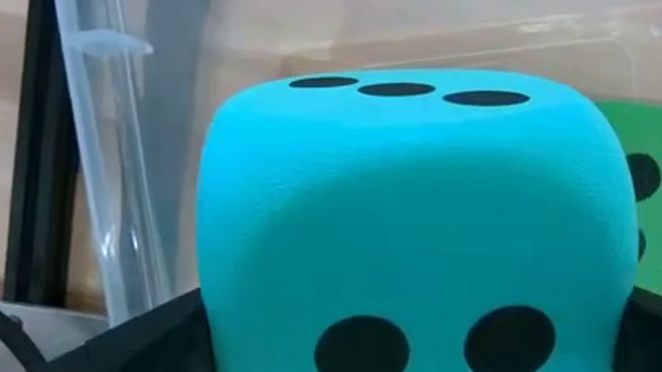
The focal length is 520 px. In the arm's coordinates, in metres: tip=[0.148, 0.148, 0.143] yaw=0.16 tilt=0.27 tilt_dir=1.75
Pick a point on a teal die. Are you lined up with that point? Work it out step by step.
Teal die: at (404, 269)
Where the gripper would land: (418, 299)
Gap right in the image ≈ -0.005 m
Gap up in the image ≈ 0.012 m
Image right, in the arm's axes = (cos(yaw), sin(yaw)) = (cos(0.16), sin(0.16)) = (0.987, 0.159)
Image up, in the arm's axes = (-sin(yaw), cos(yaw)) = (-0.159, 0.987)
Move = gap right · image right + gap up · image up = -0.005 · (0.987, 0.159) + 0.012 · (-0.159, 0.987) = (-0.007, 0.011) m
Goal = tip + move = (0.148, 0.148) + (-0.007, 0.011) = (0.141, 0.159) m
Length of the move = √((-0.007)² + 0.011²) = 0.013 m
Lined up (within 0.02 m)? 0.013 < 0.02, so yes
